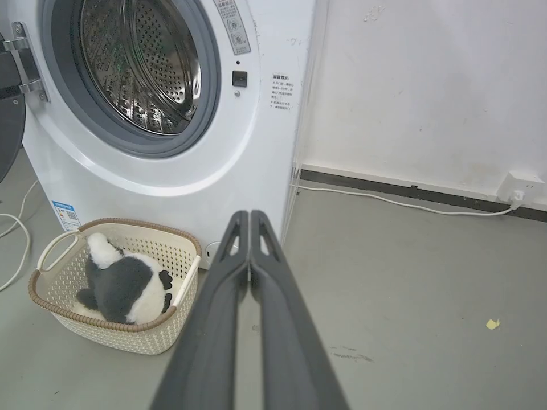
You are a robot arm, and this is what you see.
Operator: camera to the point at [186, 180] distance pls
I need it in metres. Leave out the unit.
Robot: 0.538
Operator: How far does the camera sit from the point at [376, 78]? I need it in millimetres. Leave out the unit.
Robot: 840
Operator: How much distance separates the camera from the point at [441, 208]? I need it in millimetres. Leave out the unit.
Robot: 1009
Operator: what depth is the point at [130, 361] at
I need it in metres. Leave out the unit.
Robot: 0.517
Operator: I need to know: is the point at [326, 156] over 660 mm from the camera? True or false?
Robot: true
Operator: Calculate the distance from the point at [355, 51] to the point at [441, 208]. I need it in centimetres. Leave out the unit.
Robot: 59.5
